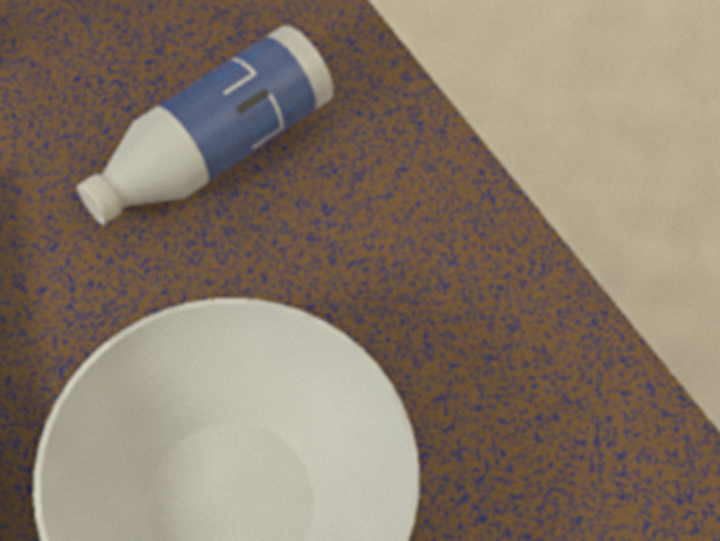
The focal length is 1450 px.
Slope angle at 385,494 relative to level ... 47°
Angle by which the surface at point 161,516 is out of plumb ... 90°
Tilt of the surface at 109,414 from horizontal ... 44°
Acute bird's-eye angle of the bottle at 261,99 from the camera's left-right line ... 40°
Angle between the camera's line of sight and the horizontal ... 63°
